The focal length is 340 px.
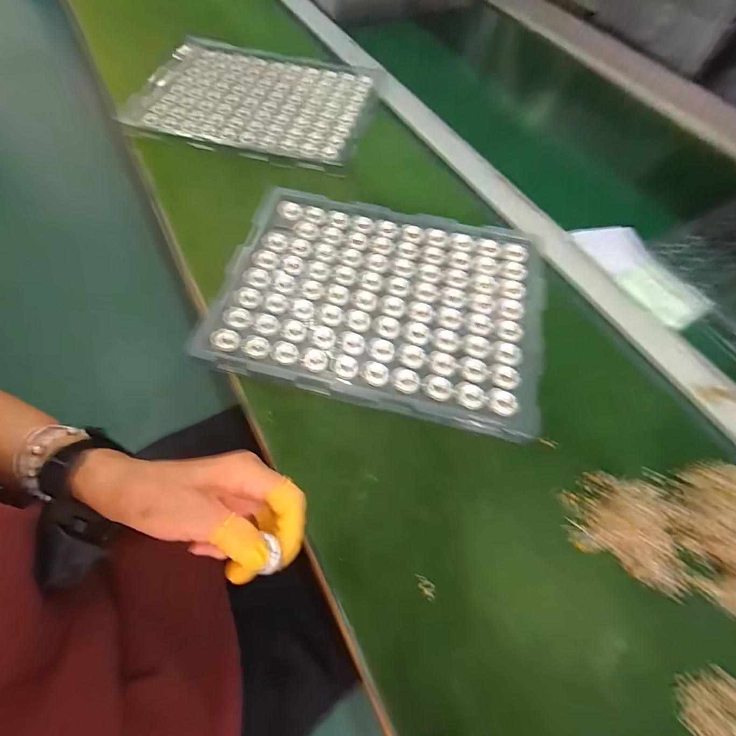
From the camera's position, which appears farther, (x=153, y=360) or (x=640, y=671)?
(x=153, y=360)

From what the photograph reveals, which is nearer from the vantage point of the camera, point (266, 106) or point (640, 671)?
point (640, 671)

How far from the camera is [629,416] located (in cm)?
33.0

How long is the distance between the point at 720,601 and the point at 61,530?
1.610 feet

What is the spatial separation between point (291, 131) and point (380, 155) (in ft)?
0.482

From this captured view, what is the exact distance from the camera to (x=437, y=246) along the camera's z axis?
0.409 metres

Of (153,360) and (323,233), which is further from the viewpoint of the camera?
(153,360)

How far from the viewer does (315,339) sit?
1.158 ft

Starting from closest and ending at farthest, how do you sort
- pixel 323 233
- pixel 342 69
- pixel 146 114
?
pixel 323 233, pixel 146 114, pixel 342 69

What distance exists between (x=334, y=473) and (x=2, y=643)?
212 millimetres

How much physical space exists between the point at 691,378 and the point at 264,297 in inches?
18.30

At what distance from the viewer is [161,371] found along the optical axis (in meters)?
1.591

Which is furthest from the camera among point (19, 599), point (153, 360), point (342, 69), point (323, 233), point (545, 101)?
point (153, 360)

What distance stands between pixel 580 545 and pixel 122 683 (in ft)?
1.258

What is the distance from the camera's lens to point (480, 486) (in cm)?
29.9

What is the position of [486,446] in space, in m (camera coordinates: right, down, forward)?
(0.109, 0.072, 0.310)

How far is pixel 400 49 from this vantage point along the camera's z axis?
0.768 meters

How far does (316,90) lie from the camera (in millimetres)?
544

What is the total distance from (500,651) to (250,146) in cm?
63.8

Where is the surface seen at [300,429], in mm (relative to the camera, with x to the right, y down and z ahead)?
(-64, 59, 322)

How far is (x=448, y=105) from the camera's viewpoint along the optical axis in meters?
0.904

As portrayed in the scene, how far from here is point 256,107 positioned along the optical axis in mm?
522

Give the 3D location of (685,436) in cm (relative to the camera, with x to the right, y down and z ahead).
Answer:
(30.5, 6.6, 32.4)
